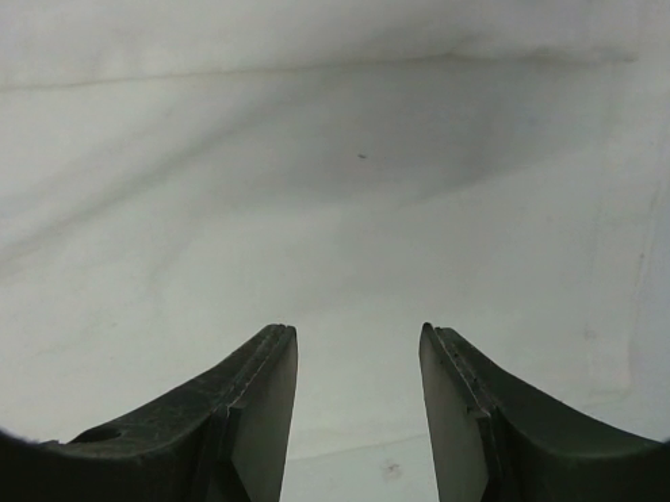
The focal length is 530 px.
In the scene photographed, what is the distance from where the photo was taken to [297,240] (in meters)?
0.19

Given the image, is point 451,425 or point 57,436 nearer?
point 451,425

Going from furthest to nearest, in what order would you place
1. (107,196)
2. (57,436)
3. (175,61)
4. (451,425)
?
1. (57,436)
2. (107,196)
3. (175,61)
4. (451,425)

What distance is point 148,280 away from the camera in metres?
0.20

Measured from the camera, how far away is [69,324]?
20.3 centimetres

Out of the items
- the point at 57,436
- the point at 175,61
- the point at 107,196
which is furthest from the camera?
the point at 57,436

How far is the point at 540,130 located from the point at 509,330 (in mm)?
89

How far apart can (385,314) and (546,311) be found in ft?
0.23

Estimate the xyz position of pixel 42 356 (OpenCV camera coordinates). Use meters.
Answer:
(-0.113, 0.041, 0.210)

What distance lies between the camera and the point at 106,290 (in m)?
0.20

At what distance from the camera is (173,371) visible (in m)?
0.22

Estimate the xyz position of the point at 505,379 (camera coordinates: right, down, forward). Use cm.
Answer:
(3.2, 2.4, 9.7)

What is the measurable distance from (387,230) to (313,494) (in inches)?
6.30

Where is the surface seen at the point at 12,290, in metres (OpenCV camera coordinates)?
(-0.114, 0.014, 0.193)

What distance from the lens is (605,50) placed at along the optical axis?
0.17 meters

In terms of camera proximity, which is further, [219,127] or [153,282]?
[153,282]

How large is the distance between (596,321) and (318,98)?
156 mm

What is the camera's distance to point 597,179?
0.19 meters

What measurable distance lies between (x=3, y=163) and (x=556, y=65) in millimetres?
176

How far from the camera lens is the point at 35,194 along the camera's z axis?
17.5 centimetres

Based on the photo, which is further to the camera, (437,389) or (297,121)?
(297,121)

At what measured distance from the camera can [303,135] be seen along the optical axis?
0.17 m

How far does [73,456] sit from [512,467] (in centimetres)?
5.1
